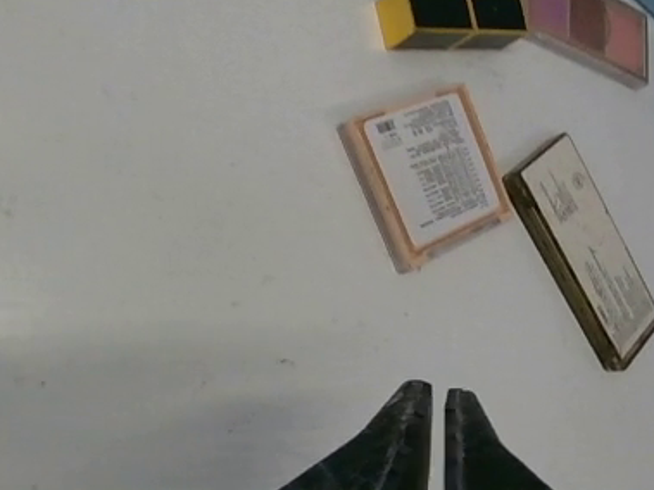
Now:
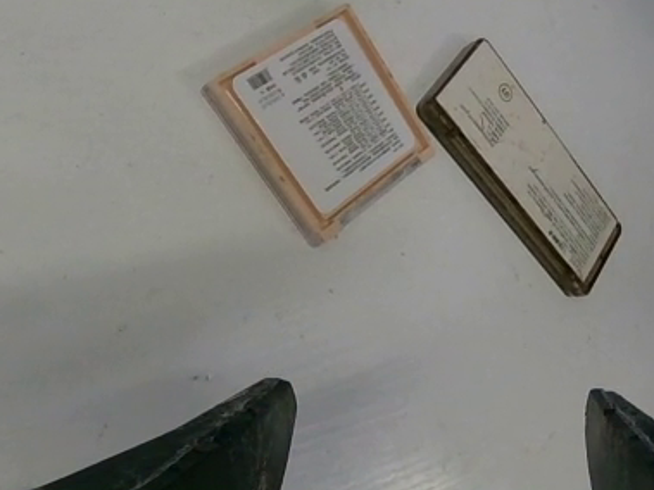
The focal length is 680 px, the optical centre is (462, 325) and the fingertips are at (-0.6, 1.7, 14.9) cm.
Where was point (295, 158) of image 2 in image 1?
[401, 194]
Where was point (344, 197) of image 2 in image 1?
[434, 236]
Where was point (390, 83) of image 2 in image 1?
[486, 152]
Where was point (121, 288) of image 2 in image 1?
[241, 270]
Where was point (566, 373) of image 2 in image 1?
[594, 438]
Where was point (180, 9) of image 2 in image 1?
[333, 62]
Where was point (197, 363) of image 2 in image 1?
[288, 349]
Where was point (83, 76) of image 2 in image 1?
[250, 96]
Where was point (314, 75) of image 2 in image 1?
[428, 132]
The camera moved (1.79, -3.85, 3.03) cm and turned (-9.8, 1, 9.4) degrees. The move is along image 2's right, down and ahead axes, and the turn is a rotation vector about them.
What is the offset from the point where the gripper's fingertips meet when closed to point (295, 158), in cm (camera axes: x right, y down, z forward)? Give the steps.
Same point in image 1: (401, 194)
Lens distortion: small
Corrected for the turn = (401, 194) rotated by (9.8, -1, -9.4) degrees = (354, 82)
Parallax in y = 82 − 158 = -76 px
Pixels from centre = 82 − 325 = -243 px
Depth = (focal length × move down − pixels from centre × move ahead) ÷ parallax = (680 × (-3.85) − (-243) × 3.03) ÷ (-76) = (-2618 − (-736.29)) ÷ (-76) = -1881.71 ÷ (-76) = 24.8 cm
Right of the camera = (x − centre x) × depth ÷ focal length = (295 − 462) × 24.8 ÷ 680 = -6.1 cm
Down from the camera = (y − centre y) × depth ÷ focal length = (158 − 325) × 24.8 ÷ 680 = -6.1 cm
Offset = (right, down, depth) − fingertips = (-6.1, -6.1, 24.8) − (-0.6, 1.7, 14.9) = (-5.5, -7.8, 9.9) cm
Would the fingertips close on that exact spot? no
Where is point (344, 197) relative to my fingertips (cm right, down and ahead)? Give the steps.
Same point in image 1: (434, 236)
Lens distortion: small
Corrected for the turn = (434, 236) rotated by (9.8, -1, -9.4) degrees = (396, 121)
Parallax in y = 121 − 197 = -76 px
Pixels from centre = 121 − 325 = -204 px
Depth = (focal length × move down − pixels from centre × move ahead) ÷ parallax = (680 × (-3.85) − (-204) × 3.03) ÷ (-76) = (-2618 − (-618.12)) ÷ (-76) = -1999.88 ÷ (-76) = 26.3 cm
Right of the camera = (x − centre x) × depth ÷ focal length = (344 − 462) × 26.3 ÷ 680 = -4.6 cm
Down from the camera = (y − centre y) × depth ÷ focal length = (197 − 325) × 26.3 ÷ 680 = -5.0 cm
Offset = (right, down, depth) − fingertips = (-4.6, -5.0, 26.3) − (-0.6, 1.7, 14.9) = (-4.0, -6.7, 11.4) cm
Would the fingertips close on that exact spot? no
